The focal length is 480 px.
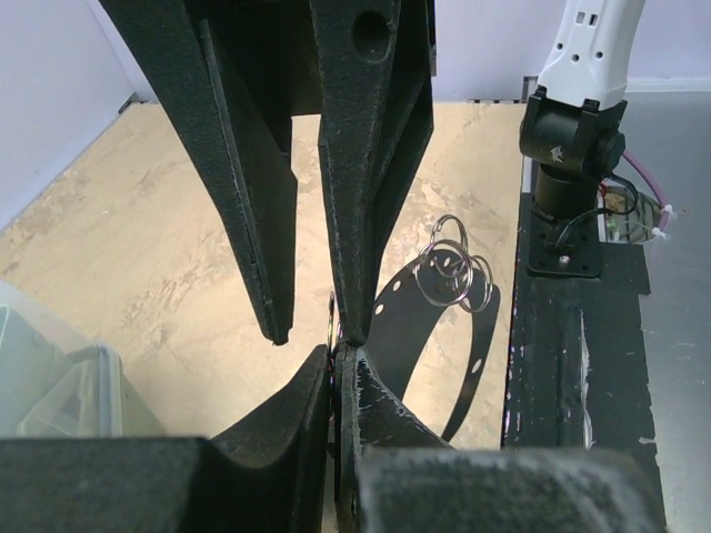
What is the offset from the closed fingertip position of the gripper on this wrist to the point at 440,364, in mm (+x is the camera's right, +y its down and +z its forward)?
(83, 65, 289)

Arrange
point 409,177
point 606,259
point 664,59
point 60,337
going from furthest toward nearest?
point 664,59
point 606,259
point 60,337
point 409,177

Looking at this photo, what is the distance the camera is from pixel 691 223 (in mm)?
488

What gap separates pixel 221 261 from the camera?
57.5 centimetres

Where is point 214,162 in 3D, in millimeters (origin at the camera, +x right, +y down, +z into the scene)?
(-33, -25, 114)

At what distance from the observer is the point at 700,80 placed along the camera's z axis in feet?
2.118

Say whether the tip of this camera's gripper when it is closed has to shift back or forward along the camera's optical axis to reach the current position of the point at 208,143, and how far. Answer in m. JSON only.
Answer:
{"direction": "back", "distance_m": 0.036}

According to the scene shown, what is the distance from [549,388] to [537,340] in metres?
0.048

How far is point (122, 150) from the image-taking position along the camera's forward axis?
793 mm

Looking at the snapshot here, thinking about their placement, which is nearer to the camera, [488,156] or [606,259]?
[606,259]

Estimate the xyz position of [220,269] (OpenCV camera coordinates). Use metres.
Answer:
(-0.158, 0.003, 0.566)

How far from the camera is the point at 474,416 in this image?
400 mm

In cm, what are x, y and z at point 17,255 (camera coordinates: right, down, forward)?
(-45.7, -1.4, 65.0)

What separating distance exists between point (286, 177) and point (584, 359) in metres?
0.362

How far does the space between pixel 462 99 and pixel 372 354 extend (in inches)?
19.92

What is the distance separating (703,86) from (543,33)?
230mm

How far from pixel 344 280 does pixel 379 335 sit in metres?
0.352

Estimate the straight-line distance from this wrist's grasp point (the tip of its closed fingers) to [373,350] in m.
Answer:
0.312

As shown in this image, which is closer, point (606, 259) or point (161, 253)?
point (606, 259)

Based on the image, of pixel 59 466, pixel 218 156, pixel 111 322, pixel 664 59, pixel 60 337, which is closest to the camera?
pixel 59 466

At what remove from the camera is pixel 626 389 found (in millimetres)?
385

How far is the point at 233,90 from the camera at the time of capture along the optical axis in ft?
0.366

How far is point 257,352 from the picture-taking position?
478 mm

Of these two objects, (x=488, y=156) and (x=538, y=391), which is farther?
(x=488, y=156)

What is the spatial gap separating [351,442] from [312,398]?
0.024 m

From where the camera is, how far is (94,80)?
0.859 meters

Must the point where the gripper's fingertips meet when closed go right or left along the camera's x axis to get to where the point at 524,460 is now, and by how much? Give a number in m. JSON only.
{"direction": "right", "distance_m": 0.016}
